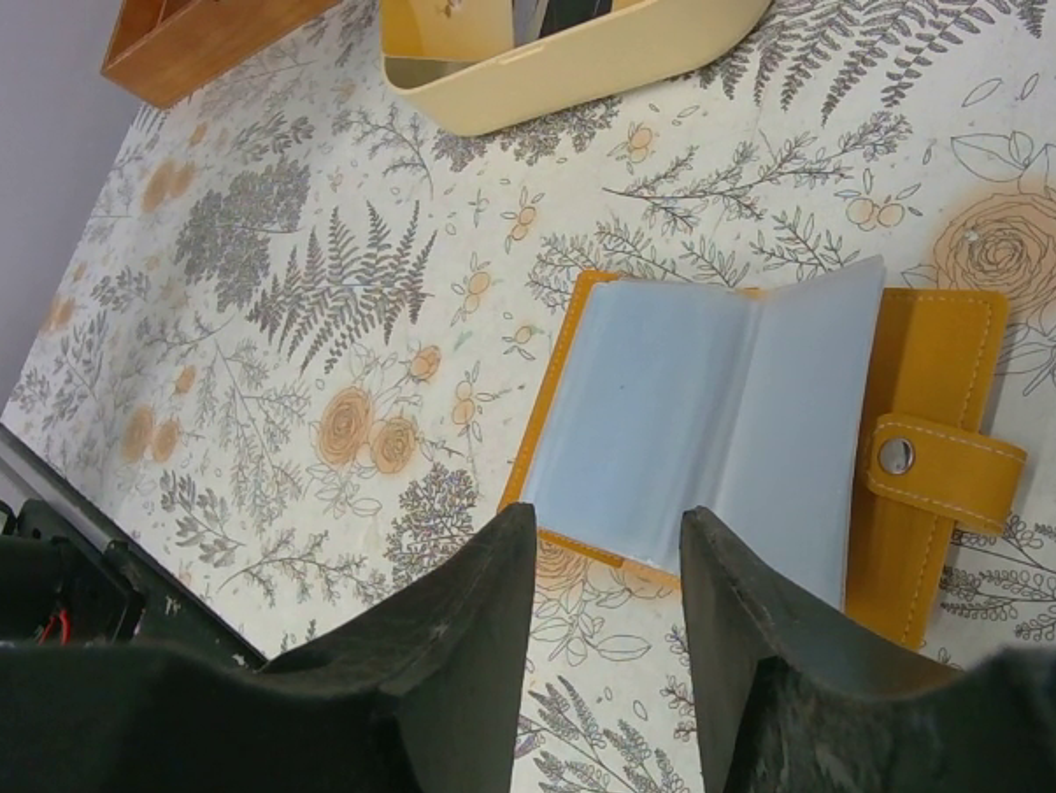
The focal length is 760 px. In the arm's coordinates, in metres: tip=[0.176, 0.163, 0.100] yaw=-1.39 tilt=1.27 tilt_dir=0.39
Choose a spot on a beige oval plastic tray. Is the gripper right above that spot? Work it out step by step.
Beige oval plastic tray: at (662, 35)
Where the gripper would land: (793, 580)
Error right in the picture: about -0.024 m
Error up in the picture: about 0.199 m
Picture right, in the arm's axes = (cos(yaw), sin(yaw)) = (cos(-1.39), sin(-1.39)) = (0.180, -0.984)
Picture up, in the arm's axes = (-sin(yaw), cos(yaw)) = (0.984, 0.180)
Move = error right * picture right + error up * picture up = -0.024 * (0.180, -0.984) + 0.199 * (0.984, 0.180) = (0.191, 0.059) m
Target = tip + move = (0.176, 0.163) + (0.191, 0.059) = (0.367, 0.222) m
Distance to move = sqrt(0.191^2 + 0.059^2) = 0.200 m
Lined up (within 0.02 m)? 0.200 >= 0.02, so no
